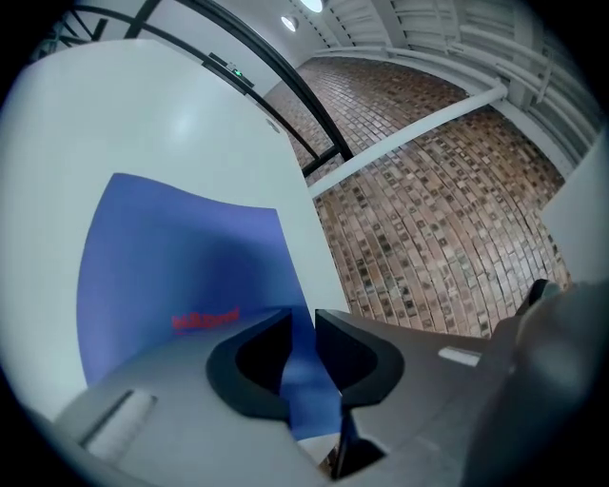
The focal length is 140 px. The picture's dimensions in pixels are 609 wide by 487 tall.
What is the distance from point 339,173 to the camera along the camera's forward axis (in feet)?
3.025

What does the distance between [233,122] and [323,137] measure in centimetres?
146.4

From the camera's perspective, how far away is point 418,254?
0.680 metres

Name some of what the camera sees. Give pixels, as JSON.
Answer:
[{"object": "blue cover", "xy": [189, 258]}]

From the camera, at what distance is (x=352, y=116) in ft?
3.833

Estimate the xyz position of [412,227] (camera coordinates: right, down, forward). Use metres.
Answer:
(0.637, -0.081, 0.725)

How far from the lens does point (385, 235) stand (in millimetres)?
814

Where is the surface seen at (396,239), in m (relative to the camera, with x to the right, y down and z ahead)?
(0.551, -0.014, 0.772)

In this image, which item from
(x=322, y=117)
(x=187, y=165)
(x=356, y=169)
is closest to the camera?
(x=187, y=165)

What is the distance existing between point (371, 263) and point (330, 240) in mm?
337

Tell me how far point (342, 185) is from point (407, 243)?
64.1 centimetres

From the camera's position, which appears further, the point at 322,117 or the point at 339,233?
the point at 339,233

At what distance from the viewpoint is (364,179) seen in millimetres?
970

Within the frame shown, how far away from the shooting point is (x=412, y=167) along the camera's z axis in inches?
30.34

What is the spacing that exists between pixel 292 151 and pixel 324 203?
2.455ft

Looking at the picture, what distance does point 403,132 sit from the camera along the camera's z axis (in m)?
0.671

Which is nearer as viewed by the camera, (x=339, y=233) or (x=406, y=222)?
(x=406, y=222)

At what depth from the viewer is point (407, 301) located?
65.8cm
